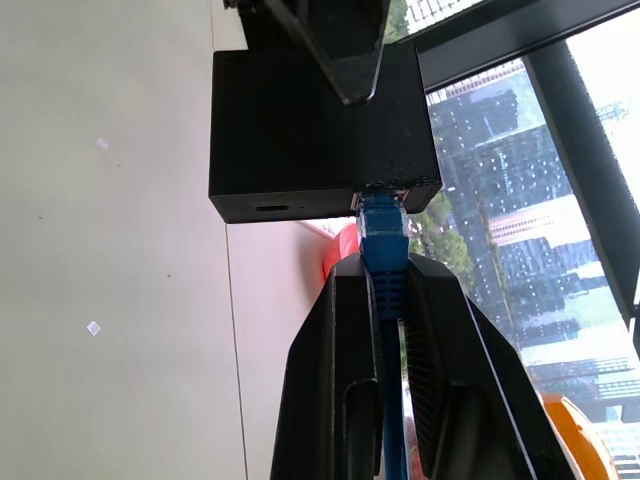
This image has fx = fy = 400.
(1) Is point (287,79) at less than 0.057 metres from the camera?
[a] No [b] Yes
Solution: a
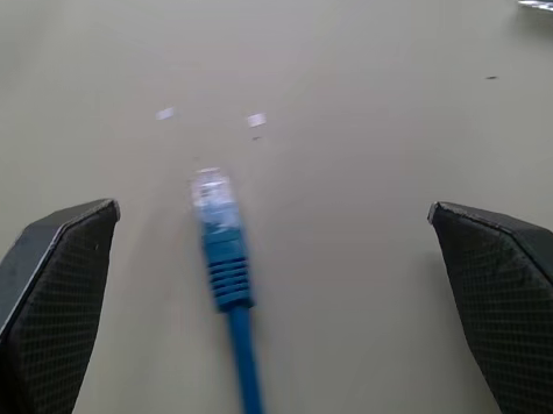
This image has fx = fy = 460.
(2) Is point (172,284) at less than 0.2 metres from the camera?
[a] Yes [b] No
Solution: a
